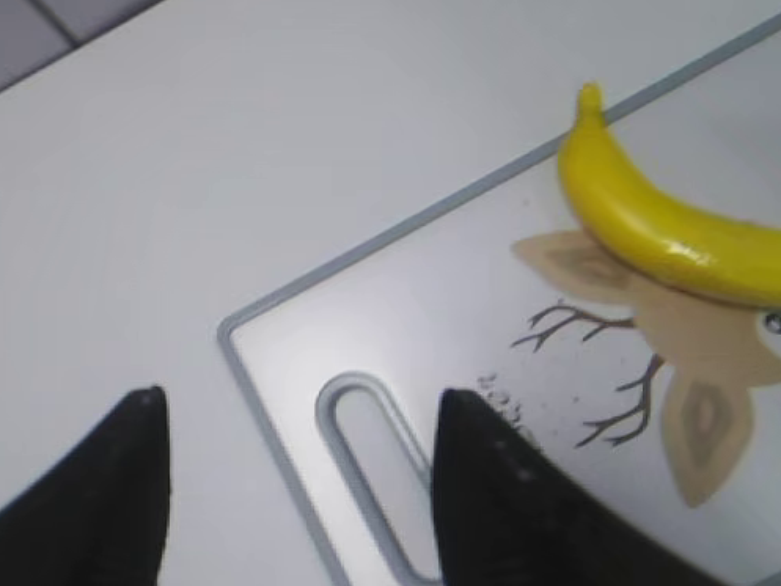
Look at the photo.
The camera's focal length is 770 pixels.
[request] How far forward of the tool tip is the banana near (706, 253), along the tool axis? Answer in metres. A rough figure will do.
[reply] about 0.21 m
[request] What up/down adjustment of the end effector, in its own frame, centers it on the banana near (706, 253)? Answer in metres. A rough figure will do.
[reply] 0.05 m down
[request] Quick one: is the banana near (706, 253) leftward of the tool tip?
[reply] no
